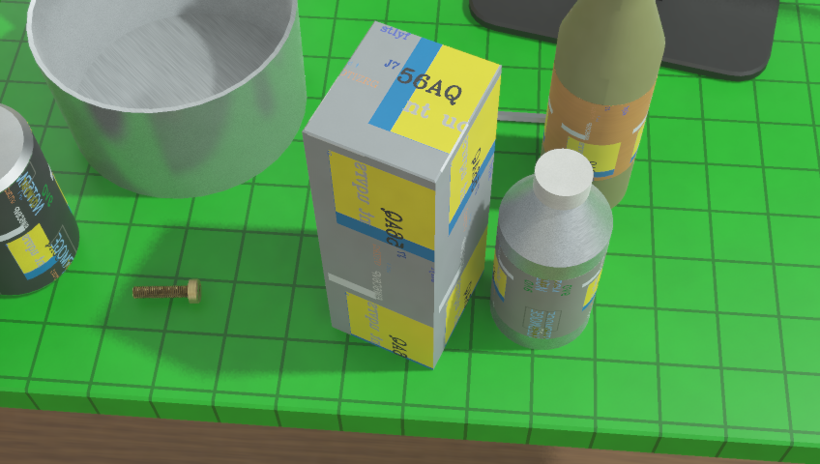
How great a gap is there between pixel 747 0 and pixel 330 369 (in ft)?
1.36

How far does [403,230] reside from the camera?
557mm

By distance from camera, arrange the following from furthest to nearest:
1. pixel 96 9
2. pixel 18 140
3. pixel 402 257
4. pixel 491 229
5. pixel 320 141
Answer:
1. pixel 96 9
2. pixel 491 229
3. pixel 18 140
4. pixel 402 257
5. pixel 320 141

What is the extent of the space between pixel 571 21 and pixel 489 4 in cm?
20.9

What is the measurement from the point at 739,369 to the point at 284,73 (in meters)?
0.33

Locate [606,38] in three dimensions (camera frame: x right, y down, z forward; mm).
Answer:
(106, -104, 604)

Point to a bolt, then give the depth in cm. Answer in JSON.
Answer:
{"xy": [171, 291], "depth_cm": 69.8}

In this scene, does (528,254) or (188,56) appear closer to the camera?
(528,254)

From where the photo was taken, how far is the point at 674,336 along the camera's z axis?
68.8 centimetres

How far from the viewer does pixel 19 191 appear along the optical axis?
25.00 inches

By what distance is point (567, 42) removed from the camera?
0.62 m

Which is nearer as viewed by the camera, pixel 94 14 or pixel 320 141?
pixel 320 141

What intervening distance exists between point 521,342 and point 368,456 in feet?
2.73

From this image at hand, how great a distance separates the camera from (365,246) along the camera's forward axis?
589 mm

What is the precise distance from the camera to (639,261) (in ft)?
2.35

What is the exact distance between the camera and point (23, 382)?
67.7 centimetres

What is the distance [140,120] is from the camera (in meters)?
0.67

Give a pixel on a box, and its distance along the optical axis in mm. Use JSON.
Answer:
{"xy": [403, 188], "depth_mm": 525}

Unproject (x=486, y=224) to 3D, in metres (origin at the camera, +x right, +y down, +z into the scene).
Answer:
(0.045, -0.004, 0.664)
